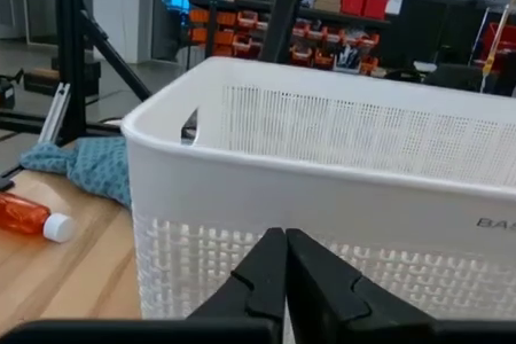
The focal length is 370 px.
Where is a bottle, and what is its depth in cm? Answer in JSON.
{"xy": [10, 211], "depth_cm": 41.2}
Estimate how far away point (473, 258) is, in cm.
10.7
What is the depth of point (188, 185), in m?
0.099
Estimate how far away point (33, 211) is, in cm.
41.4
